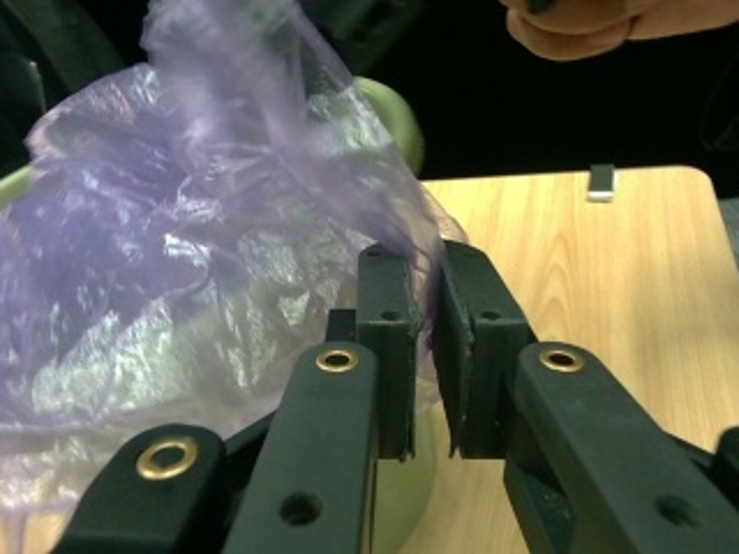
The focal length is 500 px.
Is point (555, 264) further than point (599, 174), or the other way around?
point (599, 174)

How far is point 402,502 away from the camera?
9.55 inches

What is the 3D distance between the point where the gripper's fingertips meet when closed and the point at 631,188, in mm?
406

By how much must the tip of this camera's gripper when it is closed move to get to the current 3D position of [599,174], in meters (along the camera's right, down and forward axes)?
(0.202, -0.102, 0.349)

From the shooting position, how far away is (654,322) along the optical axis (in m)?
0.33

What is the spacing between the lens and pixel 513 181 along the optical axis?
1.634 ft

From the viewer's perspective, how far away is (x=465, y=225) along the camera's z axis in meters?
0.47

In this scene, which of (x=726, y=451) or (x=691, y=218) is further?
(x=691, y=218)

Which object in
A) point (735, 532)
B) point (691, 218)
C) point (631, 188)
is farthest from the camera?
point (631, 188)

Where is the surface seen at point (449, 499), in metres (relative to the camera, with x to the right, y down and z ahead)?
(0.044, 0.121, 0.271)

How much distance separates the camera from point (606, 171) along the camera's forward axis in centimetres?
46.3

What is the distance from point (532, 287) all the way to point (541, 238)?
0.06m

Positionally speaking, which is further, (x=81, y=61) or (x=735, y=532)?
(x=81, y=61)

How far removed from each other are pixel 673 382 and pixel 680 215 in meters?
0.17

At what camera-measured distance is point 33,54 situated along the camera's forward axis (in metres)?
1.70

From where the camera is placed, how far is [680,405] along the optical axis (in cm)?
27.8

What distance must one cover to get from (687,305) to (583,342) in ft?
0.24

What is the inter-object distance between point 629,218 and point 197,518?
436 millimetres

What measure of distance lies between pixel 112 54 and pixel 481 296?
1478 mm

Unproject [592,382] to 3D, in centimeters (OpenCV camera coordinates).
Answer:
(2.9, 1.4, 6.4)

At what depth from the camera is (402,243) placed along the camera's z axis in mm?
106

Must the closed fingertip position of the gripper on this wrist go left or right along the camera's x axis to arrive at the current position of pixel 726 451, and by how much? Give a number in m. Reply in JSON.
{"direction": "right", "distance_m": 0.027}

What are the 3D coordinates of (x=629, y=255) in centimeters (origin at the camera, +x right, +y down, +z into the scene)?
(19.9, -1.7, 37.8)

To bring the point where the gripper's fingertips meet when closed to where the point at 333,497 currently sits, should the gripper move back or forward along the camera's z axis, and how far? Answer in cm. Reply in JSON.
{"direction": "back", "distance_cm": 6.4}

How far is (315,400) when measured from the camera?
63mm

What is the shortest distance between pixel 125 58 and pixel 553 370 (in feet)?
4.95

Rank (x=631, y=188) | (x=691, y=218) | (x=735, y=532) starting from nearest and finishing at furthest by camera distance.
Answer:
(x=735, y=532), (x=691, y=218), (x=631, y=188)
